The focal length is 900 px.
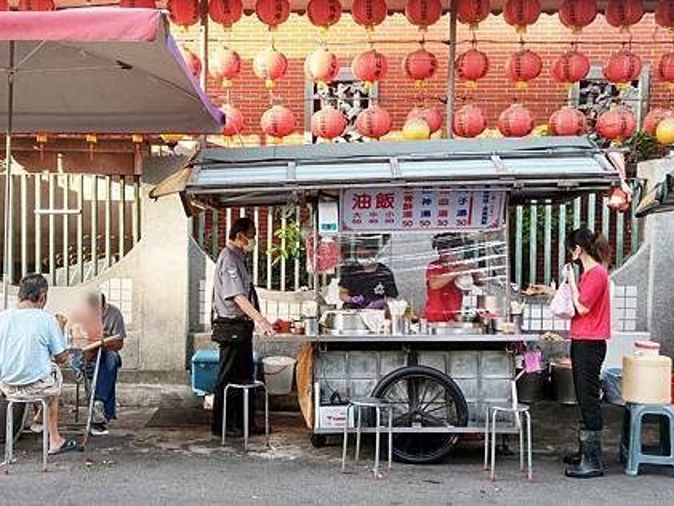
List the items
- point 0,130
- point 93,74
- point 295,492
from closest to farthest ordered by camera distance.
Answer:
point 295,492, point 93,74, point 0,130

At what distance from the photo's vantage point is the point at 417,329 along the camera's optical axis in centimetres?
705

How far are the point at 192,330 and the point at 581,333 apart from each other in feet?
14.4

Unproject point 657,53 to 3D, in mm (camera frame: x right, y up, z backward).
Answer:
(4531, 2827, -13069)

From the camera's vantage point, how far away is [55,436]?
706cm

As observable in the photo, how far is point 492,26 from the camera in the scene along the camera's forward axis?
13.0 m

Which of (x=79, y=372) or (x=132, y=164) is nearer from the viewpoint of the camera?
(x=79, y=372)

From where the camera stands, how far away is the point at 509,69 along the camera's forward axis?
9.92 m

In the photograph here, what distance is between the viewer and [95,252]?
1001 cm

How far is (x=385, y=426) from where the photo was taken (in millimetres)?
6918

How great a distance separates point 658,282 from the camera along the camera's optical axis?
9479mm

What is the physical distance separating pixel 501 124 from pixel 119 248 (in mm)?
4481

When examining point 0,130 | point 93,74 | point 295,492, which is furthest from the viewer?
point 0,130

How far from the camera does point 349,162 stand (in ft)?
22.9

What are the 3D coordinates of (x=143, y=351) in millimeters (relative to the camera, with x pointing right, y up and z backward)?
(-2061, -1049, -9477)

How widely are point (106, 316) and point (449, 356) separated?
9.84 ft

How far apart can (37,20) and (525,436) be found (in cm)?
492

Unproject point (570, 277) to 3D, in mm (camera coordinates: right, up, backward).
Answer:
(1734, -185, -6815)

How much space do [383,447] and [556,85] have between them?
765 cm

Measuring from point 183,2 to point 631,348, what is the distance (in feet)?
19.6

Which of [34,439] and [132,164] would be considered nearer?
[34,439]

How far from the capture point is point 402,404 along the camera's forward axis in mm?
6962
